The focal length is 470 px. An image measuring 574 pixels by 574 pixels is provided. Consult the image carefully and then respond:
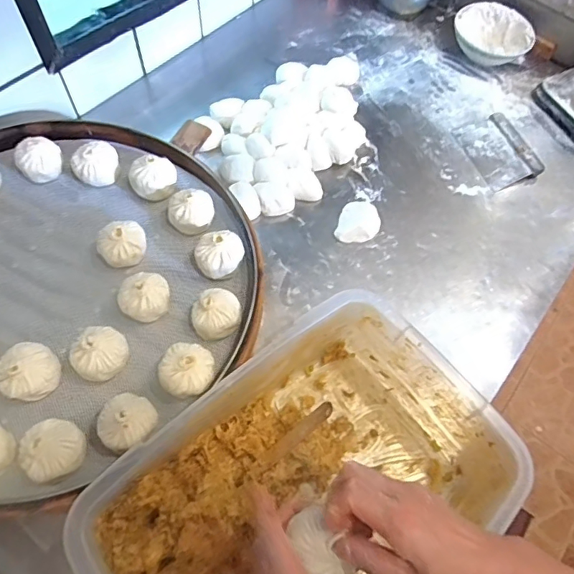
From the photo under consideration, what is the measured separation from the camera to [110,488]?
45.5 centimetres

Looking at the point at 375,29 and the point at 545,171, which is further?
the point at 375,29

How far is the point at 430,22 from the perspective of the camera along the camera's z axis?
100.2 centimetres

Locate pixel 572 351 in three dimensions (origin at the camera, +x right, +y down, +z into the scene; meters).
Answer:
(0.941, 0.213, 1.537)

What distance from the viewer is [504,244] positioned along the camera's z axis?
0.761 m

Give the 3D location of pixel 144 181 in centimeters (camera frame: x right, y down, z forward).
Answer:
(-19.3, -14.4, 63.9)

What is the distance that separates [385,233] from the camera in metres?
0.746

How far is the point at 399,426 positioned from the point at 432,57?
0.744 m

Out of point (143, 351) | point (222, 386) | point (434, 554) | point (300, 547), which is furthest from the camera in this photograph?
point (143, 351)

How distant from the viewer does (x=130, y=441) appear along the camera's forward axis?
0.489m

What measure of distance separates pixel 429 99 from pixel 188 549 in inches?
33.01

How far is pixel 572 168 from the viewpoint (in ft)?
2.737

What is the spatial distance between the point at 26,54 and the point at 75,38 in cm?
8.0

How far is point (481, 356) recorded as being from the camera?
685 millimetres

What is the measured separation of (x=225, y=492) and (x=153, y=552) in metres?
0.085

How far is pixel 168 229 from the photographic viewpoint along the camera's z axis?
0.644 metres

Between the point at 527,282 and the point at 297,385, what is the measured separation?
1.312ft

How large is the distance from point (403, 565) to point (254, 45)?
916mm

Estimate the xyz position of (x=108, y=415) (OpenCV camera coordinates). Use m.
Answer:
(-0.185, 0.133, 0.497)

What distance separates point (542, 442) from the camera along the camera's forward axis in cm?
139.6

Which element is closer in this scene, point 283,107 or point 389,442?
point 389,442

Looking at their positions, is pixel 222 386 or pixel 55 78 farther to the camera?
pixel 55 78

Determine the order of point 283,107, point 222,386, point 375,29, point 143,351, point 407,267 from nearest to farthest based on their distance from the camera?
point 222,386, point 143,351, point 407,267, point 283,107, point 375,29
